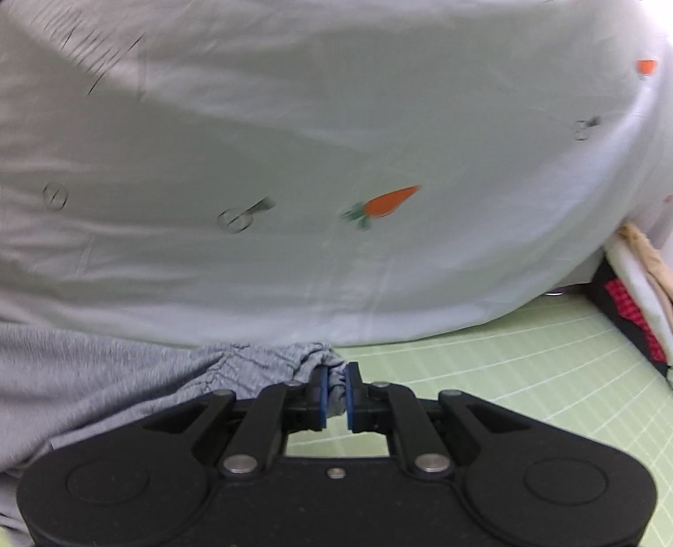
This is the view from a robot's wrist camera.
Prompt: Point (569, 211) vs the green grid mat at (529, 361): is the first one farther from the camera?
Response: Nope.

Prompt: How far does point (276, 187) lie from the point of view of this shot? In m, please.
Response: Somewhere near 0.249 meters.

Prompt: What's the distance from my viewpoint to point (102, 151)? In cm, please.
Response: I'd say 18.6 centimeters.

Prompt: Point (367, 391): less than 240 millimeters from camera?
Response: Yep.

